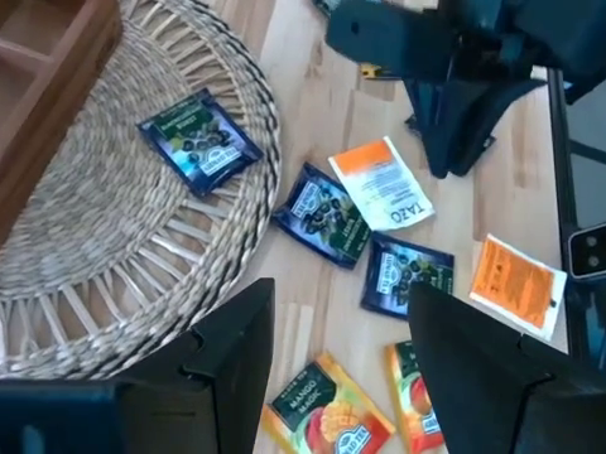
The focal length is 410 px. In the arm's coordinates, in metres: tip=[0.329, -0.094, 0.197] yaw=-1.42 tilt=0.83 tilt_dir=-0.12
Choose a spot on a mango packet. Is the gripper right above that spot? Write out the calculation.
Mango packet: pixel (323, 418)
Where the gripper would land: (253, 374)
Gap right in the picture ≈ 0.050 m
Gap up in the picture ≈ -0.027 m
Picture right, in the arm's axes = (cos(yaw), sin(yaw)) = (cos(-1.42), sin(-1.42)) = (0.150, -0.989)
Picture up, in the arm's axes = (-sin(yaw), cos(yaw)) = (0.989, 0.150)
Move = gap right · picture right + gap up · picture up = 0.050 · (0.150, -0.989) + (-0.027) · (0.989, 0.150) = (-0.019, -0.053) m
Goal = tip + move = (0.329, -0.094) + (-0.019, -0.053) = (0.310, -0.147) m
Distance to move = √((-0.019)² + (-0.053)²) = 0.056 m
Lined up (within 0.02 m)? 0.056 ≥ 0.02, so no
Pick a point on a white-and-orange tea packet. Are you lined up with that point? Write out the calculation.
White-and-orange tea packet: pixel (376, 177)
Where the gripper would land: (253, 374)
Gap right in the picture ≈ 0.096 m
Gap up in the picture ≈ 0.163 m
Picture right, in the arm's axes = (cos(yaw), sin(yaw)) = (cos(-1.42), sin(-1.42)) = (0.150, -0.989)
Picture up, in the arm's axes = (-sin(yaw), cos(yaw)) = (0.989, 0.150)
Move = gap right · picture right + gap up · picture up = 0.096 · (0.150, -0.989) + 0.163 · (0.989, 0.150) = (0.176, -0.070) m
Goal = tip + move = (0.329, -0.094) + (0.176, -0.070) = (0.505, -0.164) m
Distance to move = √(0.176² + (-0.070)²) = 0.189 m
Lined up (within 0.02 m)? 0.189 ≥ 0.02, so no
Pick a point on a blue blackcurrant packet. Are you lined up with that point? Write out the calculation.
Blue blackcurrant packet: pixel (404, 264)
Where the gripper would land: (253, 374)
Gap right in the picture ≈ 0.116 m
Gap up in the picture ≈ 0.087 m
Picture right, in the arm's axes = (cos(yaw), sin(yaw)) = (cos(-1.42), sin(-1.42)) = (0.150, -0.989)
Picture up, in the arm's axes = (-sin(yaw), cos(yaw)) = (0.989, 0.150)
Move = gap right · picture right + gap up · picture up = 0.116 · (0.150, -0.989) + 0.087 · (0.989, 0.150) = (0.103, -0.102) m
Goal = tip + move = (0.329, -0.094) + (0.103, -0.102) = (0.432, -0.196) m
Distance to move = √(0.103² + (-0.102)²) = 0.145 m
Lined up (within 0.02 m)? 0.145 ≥ 0.02, so no
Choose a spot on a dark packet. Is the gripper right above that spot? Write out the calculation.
Dark packet: pixel (193, 134)
Where the gripper would land: (253, 374)
Gap right in the picture ≈ -0.059 m
Gap up in the picture ≈ 0.173 m
Picture right, in the arm's axes = (cos(yaw), sin(yaw)) = (cos(-1.42), sin(-1.42)) = (0.150, -0.989)
Picture up, in the arm's axes = (-sin(yaw), cos(yaw)) = (0.989, 0.150)
Move = gap right · picture right + gap up · picture up = -0.059 · (0.150, -0.989) + 0.173 · (0.989, 0.150) = (0.162, 0.084) m
Goal = tip + move = (0.329, -0.094) + (0.162, 0.084) = (0.491, -0.010) m
Distance to move = √(0.162² + 0.084²) = 0.182 m
Lined up (within 0.02 m)? 0.182 ≥ 0.02, so no
